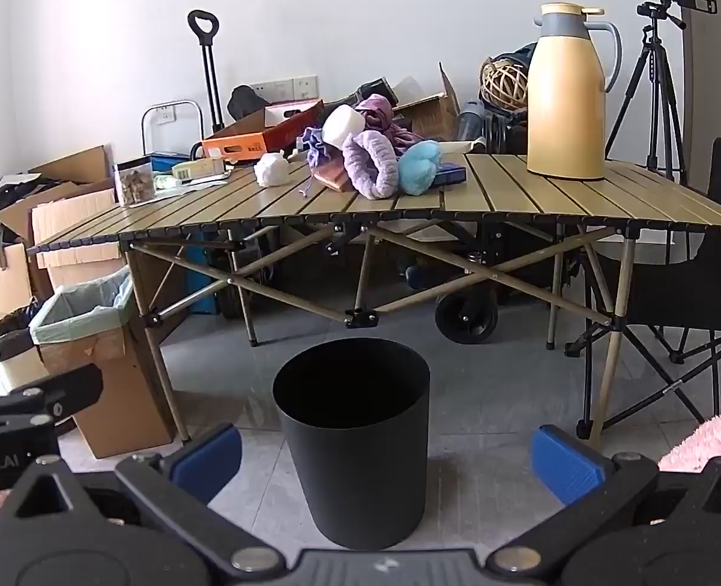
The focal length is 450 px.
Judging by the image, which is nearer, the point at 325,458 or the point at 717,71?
the point at 325,458

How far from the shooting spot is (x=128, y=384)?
32.02 inches

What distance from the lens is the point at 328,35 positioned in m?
1.423

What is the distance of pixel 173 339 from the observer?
52.82 inches

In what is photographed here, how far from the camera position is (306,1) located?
137.6 centimetres

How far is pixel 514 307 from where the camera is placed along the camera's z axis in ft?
4.361

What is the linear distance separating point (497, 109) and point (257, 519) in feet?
4.336

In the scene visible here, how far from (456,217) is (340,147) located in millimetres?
203

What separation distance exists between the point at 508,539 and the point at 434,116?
1008mm

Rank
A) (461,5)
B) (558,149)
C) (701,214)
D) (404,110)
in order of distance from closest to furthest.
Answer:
1. (701,214)
2. (558,149)
3. (404,110)
4. (461,5)

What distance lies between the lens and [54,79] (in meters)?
1.559

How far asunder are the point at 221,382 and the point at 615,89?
160.2cm

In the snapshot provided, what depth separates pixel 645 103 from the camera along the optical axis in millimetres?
1288

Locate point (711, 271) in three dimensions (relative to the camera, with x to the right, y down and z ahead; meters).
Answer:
(0.752, -0.062, 0.745)

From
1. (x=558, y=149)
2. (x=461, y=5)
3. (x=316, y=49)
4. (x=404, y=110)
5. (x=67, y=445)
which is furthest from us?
(x=316, y=49)

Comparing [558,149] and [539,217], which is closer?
[539,217]

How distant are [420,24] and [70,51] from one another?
60.98 inches

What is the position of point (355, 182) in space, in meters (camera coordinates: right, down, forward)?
(-0.007, -0.148, 0.584)

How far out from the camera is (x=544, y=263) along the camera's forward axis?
120.5cm

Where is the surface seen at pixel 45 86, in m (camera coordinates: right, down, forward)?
(-1.517, -1.011, 1.574)

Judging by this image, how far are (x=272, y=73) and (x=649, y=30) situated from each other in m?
1.312

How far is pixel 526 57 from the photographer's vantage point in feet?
4.023

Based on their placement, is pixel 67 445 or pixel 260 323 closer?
pixel 67 445
